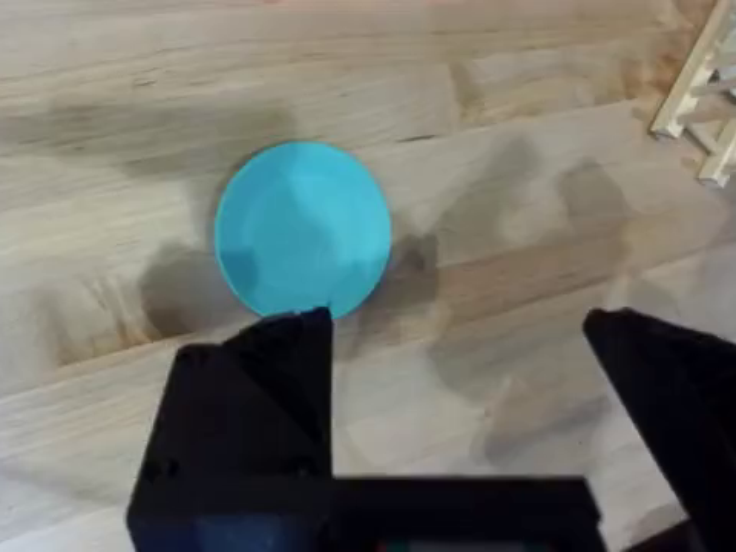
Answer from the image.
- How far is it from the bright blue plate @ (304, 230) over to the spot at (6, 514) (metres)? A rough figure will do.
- Around 0.24 m
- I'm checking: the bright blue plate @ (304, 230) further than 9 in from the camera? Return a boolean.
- True
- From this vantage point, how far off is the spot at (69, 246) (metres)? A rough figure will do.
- Around 0.30 m
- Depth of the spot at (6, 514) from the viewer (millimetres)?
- Around 305 mm
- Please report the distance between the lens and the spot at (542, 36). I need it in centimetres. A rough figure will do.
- Around 41 cm
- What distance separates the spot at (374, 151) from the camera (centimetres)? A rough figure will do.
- Around 37 cm
